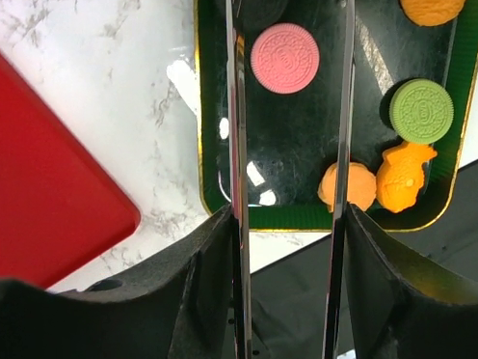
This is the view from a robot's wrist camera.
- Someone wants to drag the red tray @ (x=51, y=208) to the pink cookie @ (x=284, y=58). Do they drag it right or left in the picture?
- right
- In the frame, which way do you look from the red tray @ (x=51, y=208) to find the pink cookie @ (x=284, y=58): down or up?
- up
